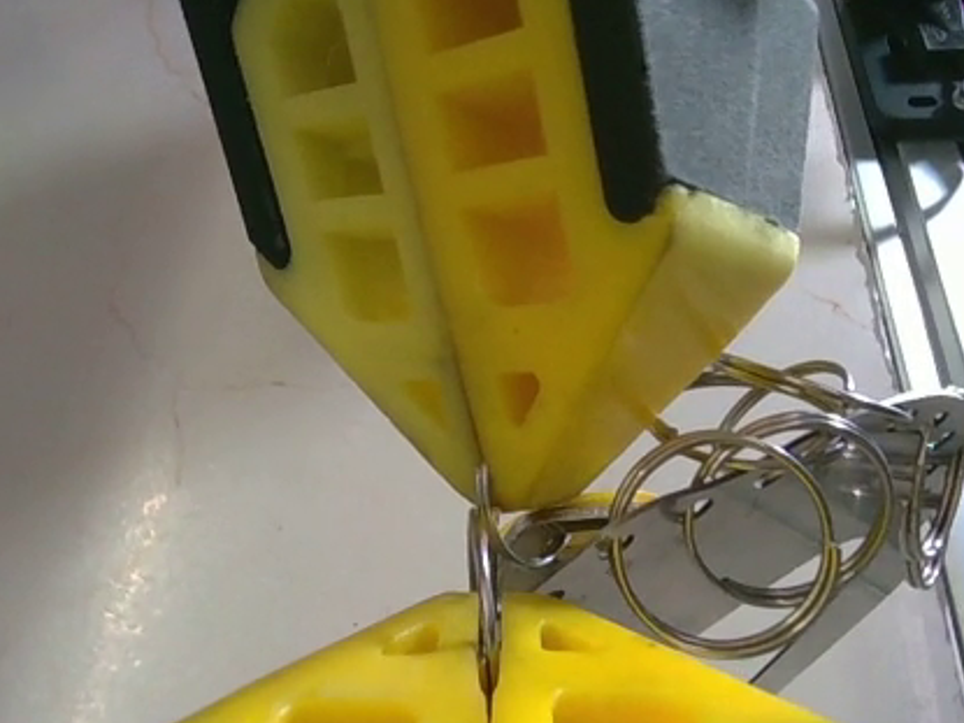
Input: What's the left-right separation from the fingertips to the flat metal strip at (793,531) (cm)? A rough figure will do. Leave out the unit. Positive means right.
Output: +4
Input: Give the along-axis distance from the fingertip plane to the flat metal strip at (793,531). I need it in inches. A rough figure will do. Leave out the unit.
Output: 1
